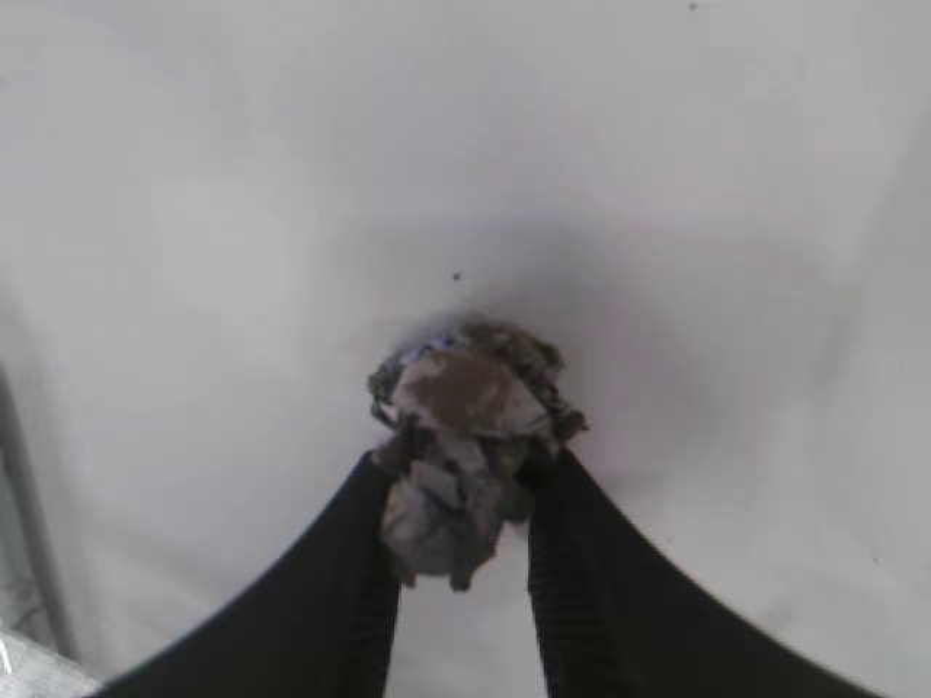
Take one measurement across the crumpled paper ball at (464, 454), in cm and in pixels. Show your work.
Physical span ≈ 2.8 cm
Edge pixels: (379, 463), (563, 445)
Span in the image = √((563 - 379)² + (463 - 445)²) = 185 px
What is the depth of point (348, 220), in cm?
10.9
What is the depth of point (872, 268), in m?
0.11
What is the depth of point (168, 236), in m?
0.11
